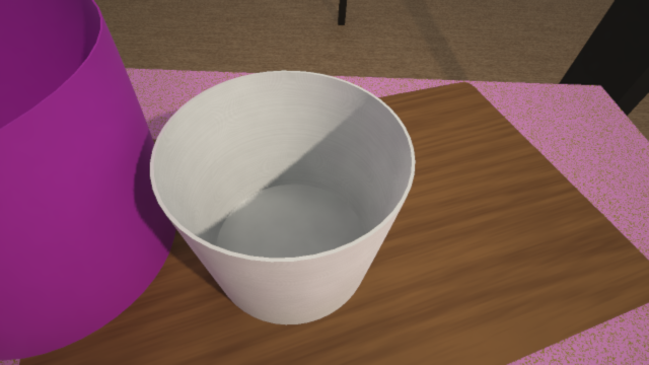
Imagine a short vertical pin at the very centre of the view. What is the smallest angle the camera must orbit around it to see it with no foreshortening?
51°

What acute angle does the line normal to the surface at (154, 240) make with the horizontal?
5°

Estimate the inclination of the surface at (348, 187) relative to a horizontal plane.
85°

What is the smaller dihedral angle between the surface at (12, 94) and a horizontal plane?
86°

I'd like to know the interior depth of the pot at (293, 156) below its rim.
0.145 m

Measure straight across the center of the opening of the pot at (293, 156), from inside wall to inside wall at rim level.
0.180 m

